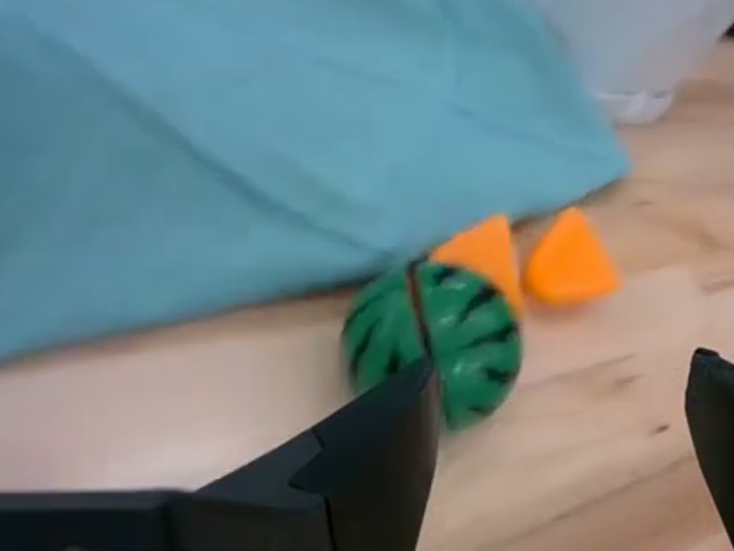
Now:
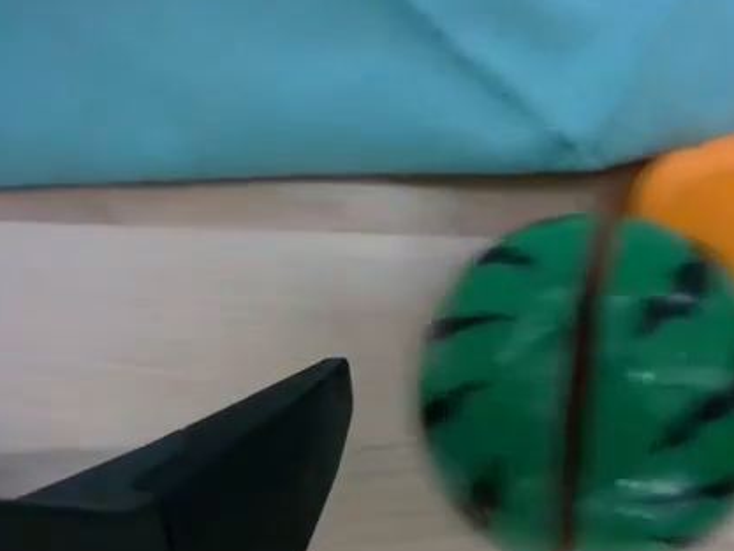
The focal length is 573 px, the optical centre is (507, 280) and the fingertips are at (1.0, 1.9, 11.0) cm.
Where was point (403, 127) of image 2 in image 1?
[296, 264]
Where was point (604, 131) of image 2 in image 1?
[401, 244]
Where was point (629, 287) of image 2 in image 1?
[428, 286]
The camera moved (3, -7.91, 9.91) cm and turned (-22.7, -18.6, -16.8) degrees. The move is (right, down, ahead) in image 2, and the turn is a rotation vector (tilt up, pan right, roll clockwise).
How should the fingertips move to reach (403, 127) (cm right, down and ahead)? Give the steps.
In image 1: (296, 264)
Lens distortion: small
Without the rotation = (296, 264) rotated by (22.7, 18.6, 16.8) degrees = (528, -7)
Disparity in y = -7 − 127 = -134 px
Pixels from centre = -7 − 280 = -287 px
Depth = (focal length × move down − pixels from centre × move ahead) / disparity = (573 × (-7.91) − (-287) × 9.91) / (-134) = (-4532.43 − (-2844.17)) / (-134) = -1688.26 / (-134) = 12.6 cm
Right of the camera = (x − centre x) × depth / focal length = (403 − 507) × 12.6 / 573 = -2.3 cm
Down from the camera = (y − centre y) × depth / focal length = (127 − 280) × 12.6 / 573 = -3.4 cm
Offset = (right, down, depth) − fingertips = (-2.3, -3.4, 12.6) − (1.0, 1.9, 11.0) = (-3.3, -5.3, 1.6) cm
Between the fingers? no
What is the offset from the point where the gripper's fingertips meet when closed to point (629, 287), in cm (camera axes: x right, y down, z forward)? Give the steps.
In image 1: (428, 286)
Lens distortion: small
Without the rotation = (428, 286) rotated by (22.7, 18.6, 16.8) degrees = (655, 51)
Disparity in y = 51 − 287 = -236 px
Pixels from centre = 51 − 280 = -229 px
Depth = (focal length × move down − pixels from centre × move ahead) / disparity = (573 × (-7.91) − (-229) × 9.91) / (-236) = (-4532.43 − (-2269.39)) / (-236) = -2263.04 / (-236) = 9.6 cm
Right of the camera = (x − centre x) × depth / focal length = (629 − 507) × 9.6 / 573 = 2.0 cm
Down from the camera = (y − centre y) × depth / focal length = (287 − 280) × 9.6 / 573 = 0.1 cm
Offset = (right, down, depth) − fingertips = (2.0, 0.1, 9.6) − (1.0, 1.9, 11.0) = (1.0, -1.8, -1.4) cm
Between the fingers? no
